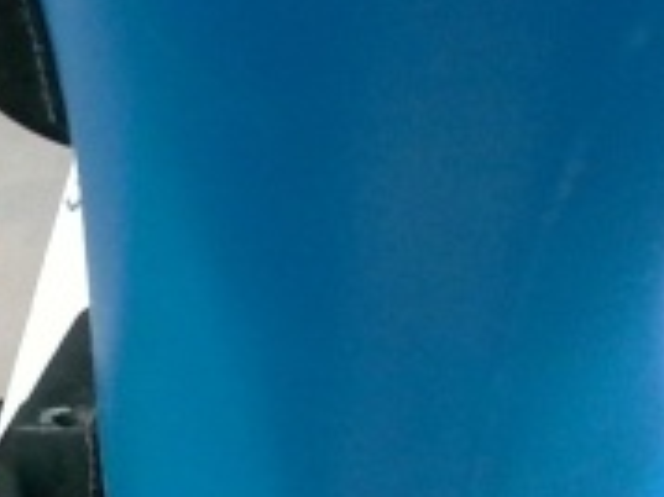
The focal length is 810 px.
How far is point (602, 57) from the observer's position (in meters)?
0.044

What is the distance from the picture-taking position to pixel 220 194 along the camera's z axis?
4.8 centimetres

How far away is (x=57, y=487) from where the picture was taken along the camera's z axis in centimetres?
7.5

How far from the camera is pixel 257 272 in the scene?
0.049m

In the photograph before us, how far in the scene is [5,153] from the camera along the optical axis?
170.5cm

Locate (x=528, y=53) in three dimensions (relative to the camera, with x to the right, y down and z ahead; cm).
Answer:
(1.0, -1.0, 4.3)

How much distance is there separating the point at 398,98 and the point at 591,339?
0.069 feet

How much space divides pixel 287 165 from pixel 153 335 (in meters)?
0.017

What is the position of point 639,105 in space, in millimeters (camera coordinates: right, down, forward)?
(16, -8, 46)

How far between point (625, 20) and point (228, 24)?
2.0 centimetres

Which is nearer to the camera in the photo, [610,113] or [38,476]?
[610,113]

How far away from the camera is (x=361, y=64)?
4.3 centimetres

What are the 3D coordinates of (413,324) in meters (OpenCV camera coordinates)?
(0.005, 0.005, 0.050)

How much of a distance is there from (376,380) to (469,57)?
0.067ft

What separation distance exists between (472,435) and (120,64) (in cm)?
3.2

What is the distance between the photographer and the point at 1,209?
60.49 inches

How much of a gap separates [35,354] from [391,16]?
0.244 m

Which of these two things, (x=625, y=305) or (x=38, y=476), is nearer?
(x=625, y=305)

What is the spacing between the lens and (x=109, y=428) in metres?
0.064

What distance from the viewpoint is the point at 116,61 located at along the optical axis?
0.047 meters
